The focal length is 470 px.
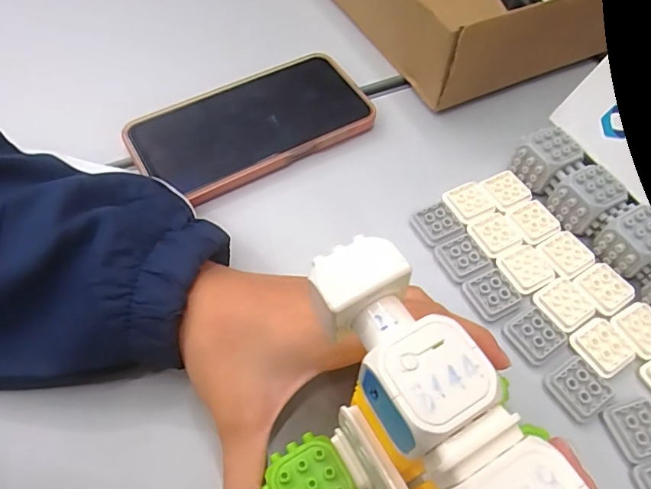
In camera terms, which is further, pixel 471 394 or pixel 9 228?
pixel 9 228

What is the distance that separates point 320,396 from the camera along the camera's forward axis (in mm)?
246

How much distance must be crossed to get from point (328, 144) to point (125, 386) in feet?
0.657

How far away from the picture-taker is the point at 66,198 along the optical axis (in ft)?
0.791

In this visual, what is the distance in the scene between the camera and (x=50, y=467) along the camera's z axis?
224 mm

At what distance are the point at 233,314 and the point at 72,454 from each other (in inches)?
4.24

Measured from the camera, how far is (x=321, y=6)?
0.593 metres

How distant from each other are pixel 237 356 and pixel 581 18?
1.119 ft

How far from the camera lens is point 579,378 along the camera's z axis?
24.4cm

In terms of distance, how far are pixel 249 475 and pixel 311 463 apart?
2.6 cm

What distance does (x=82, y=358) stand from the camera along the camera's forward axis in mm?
217

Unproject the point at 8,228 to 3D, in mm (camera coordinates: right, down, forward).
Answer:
(-151, -7, 222)

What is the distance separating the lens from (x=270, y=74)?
0.358 m

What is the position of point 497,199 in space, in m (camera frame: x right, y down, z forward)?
(0.114, -0.029, 0.308)

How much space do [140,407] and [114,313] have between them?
58mm

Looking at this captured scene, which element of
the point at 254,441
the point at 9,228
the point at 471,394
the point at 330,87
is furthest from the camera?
the point at 330,87

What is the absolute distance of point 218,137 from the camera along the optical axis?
13.03 inches

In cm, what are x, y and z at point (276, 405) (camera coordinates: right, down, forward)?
(-2.1, 6.9, 20.1)

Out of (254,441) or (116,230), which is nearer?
(254,441)

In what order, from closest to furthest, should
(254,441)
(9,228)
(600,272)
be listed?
(254,441) < (9,228) < (600,272)

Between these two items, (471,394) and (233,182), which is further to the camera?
(233,182)

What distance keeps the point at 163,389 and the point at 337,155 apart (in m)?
0.190

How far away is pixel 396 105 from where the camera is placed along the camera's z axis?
0.370m
